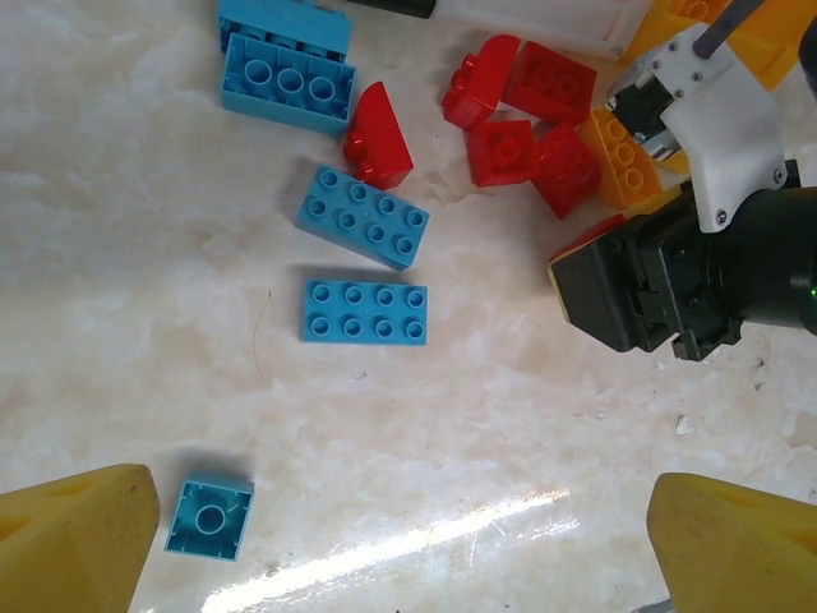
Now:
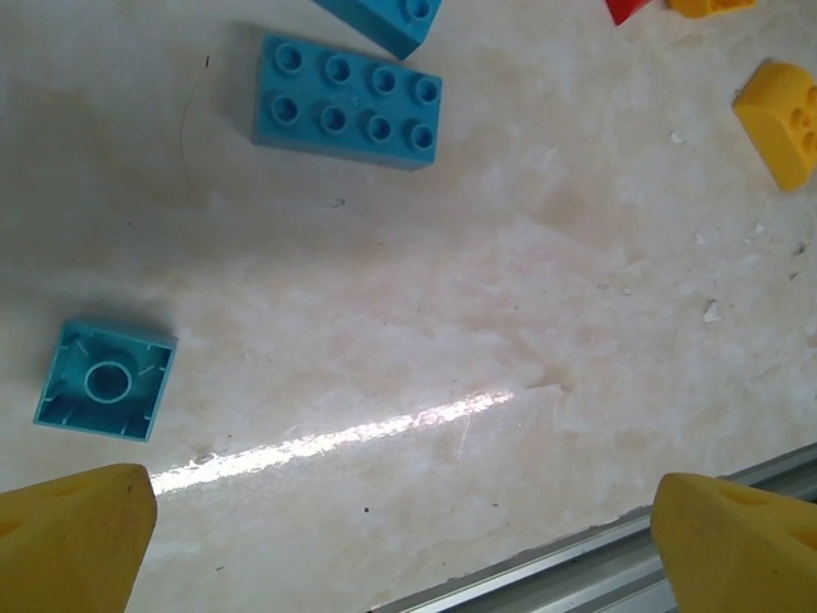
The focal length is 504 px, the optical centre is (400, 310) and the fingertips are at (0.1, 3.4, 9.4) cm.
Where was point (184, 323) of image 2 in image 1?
[257, 471]
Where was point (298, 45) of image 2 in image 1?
[327, 284]
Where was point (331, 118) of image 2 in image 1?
[351, 327]
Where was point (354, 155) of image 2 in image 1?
[369, 344]
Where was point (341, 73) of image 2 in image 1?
[356, 297]
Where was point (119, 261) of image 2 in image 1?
[215, 431]
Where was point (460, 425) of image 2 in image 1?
[469, 537]
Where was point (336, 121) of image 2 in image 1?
[354, 329]
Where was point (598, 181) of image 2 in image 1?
[562, 333]
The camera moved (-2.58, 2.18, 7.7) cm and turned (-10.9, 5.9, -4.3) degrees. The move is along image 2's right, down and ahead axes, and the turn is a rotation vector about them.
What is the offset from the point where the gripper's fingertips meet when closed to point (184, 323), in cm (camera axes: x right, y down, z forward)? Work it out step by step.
Same point in image 1: (257, 471)
Lens distortion: small
Corrected for the turn = (257, 471) rotated by (10.9, -5.9, 4.3) degrees = (198, 361)
Disparity in y = 361 - 323 = 38 px
Pixels from centre = 361 - 310 = 51 px
Depth = (focal length * move down - pixels from centre * move ahead) / disparity = (504 * 2.18 - 51 * 7.7) / 38 = (1098.72 - 392.7) / 38 = 706.02 / 38 = 18.6 cm
Right of the camera = (x - centre x) * depth / focal length = (184 - 400) * 18.6 / 504 = -8.0 cm
Down from the camera = (y - centre y) * depth / focal length = (323 - 310) * 18.6 / 504 = 0.5 cm
Offset = (right, down, depth) - fingertips = (-8.0, 0.5, 18.6) - (0.1, 3.4, 9.4) = (-8.1, -2.9, 9.2) cm
Between the fingers? no
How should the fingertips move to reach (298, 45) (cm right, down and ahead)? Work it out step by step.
Same point in image 1: (327, 284)
Lens distortion: small
Corrected for the turn = (327, 284) rotated by (10.9, -5.9, 4.3) degrees = (276, 176)
Disparity in y = 176 - 45 = 131 px
Pixels from centre = 176 - 310 = -134 px
Depth = (focal length * move down - pixels from centre * move ahead) / disparity = (504 * 2.18 - (-134) * 7.7) / 131 = (1098.72 - (-1031.8)) / 131 = 2130.52 / 131 = 16.3 cm
Right of the camera = (x - centre x) * depth / focal length = (298 - 400) * 16.3 / 504 = -3.3 cm
Down from the camera = (y - centre y) * depth / focal length = (45 - 310) * 16.3 / 504 = -8.6 cm
Offset = (right, down, depth) - fingertips = (-3.3, -8.6, 16.3) - (0.1, 3.4, 9.4) = (-3.4, -12.0, 6.9) cm
Between the fingers? no
